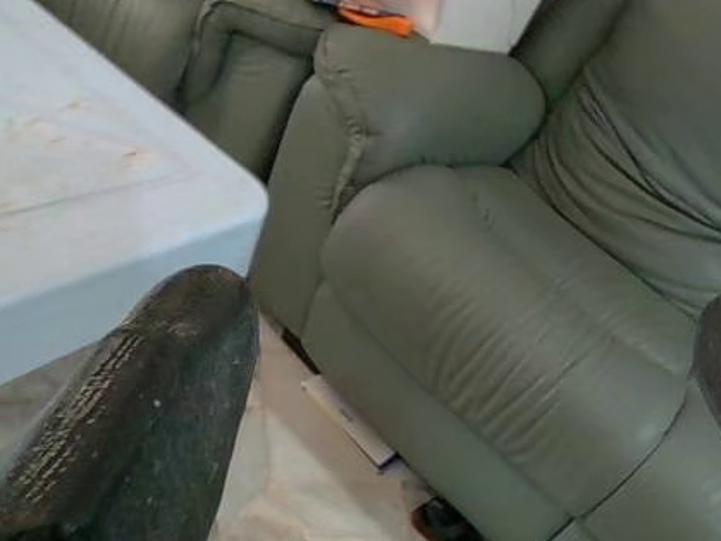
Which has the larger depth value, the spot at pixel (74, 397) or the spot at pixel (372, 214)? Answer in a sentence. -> From the camera's viewpoint, the farther of the spot at pixel (74, 397) and the spot at pixel (372, 214) is the spot at pixel (372, 214).
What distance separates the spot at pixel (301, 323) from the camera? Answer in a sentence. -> The camera sees the spot at pixel (301, 323) at a depth of 1258 mm.
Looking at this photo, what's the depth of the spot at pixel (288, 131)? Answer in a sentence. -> The photo places the spot at pixel (288, 131) at a depth of 1167 mm.
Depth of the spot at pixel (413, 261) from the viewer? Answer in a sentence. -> In camera coordinates, the spot at pixel (413, 261) has a depth of 1000 mm.
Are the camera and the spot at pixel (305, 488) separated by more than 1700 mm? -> No
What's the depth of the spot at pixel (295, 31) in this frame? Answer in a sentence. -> Along the camera's viewing axis, the spot at pixel (295, 31) is 1102 mm out.
